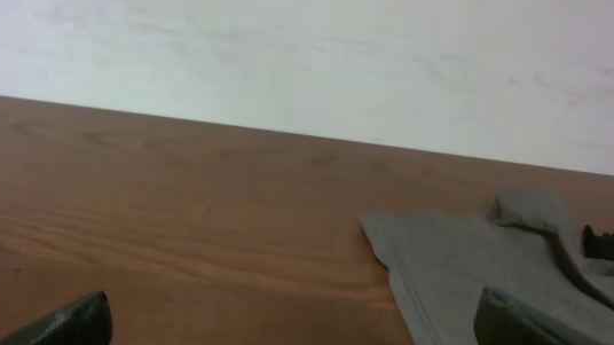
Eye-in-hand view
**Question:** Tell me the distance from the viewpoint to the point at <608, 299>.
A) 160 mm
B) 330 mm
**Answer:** B)

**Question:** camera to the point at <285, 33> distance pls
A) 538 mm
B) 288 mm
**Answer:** A)

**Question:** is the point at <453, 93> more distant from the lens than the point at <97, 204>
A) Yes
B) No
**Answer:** A)

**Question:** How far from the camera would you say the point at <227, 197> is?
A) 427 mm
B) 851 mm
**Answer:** A)

